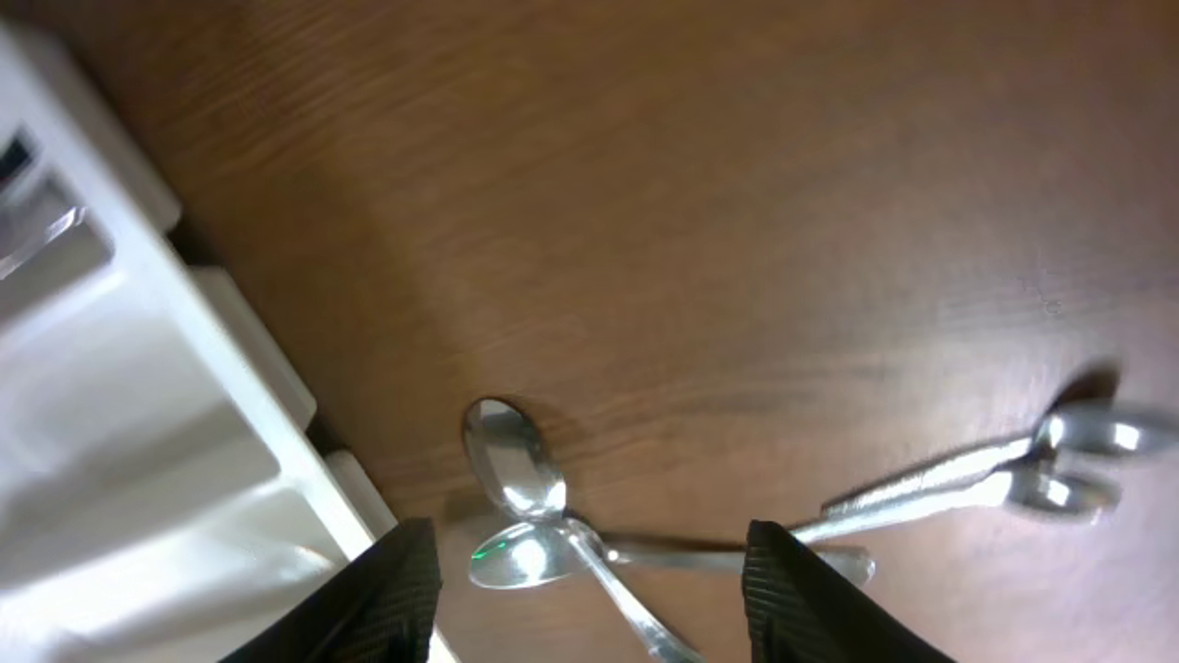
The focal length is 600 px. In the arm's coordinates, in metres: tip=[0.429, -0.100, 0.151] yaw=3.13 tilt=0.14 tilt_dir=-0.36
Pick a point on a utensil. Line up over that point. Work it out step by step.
Utensil: pixel (518, 472)
Going straight down, the gripper lands at: (640, 272)
Error right in the picture ≈ -0.054 m
Error up in the picture ≈ -0.102 m
Picture right, in the arm's axes = (cos(yaw), sin(yaw)) = (cos(3.13), sin(3.13)) = (-1.000, 0.012)
Picture up, in the arm's axes = (-sin(yaw), cos(yaw)) = (-0.012, -1.000)
Move = error right · picture right + error up · picture up = -0.054 · (-1.000, 0.012) + (-0.102) · (-0.012, -1.000) = (0.055, 0.101) m
Goal = tip + move = (0.429, -0.100) + (0.055, 0.101) = (0.484, 0.001) m
Length of the move = √(0.055² + 0.101²) = 0.115 m
Lined up before the move (within 0.02 m)? 0.115 ≥ 0.02, so no
